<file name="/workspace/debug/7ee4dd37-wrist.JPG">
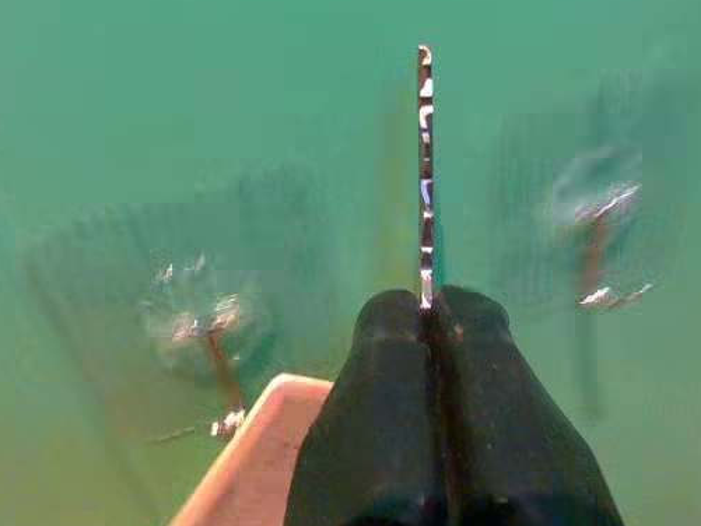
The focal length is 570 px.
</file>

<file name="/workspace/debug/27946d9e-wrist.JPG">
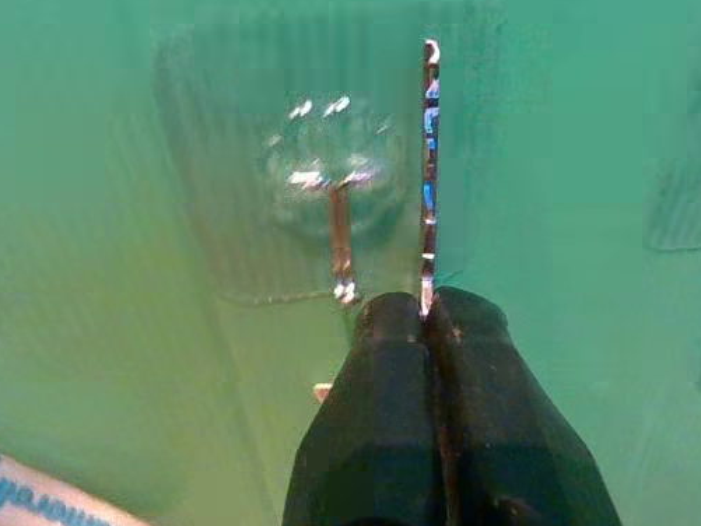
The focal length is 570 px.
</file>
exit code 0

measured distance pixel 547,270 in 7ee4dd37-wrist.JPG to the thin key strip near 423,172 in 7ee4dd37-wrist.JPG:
4.3 cm.
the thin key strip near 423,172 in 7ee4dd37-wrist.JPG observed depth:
10.8 cm.
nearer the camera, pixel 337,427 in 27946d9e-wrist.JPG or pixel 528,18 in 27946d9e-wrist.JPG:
Pixel 337,427 in 27946d9e-wrist.JPG.
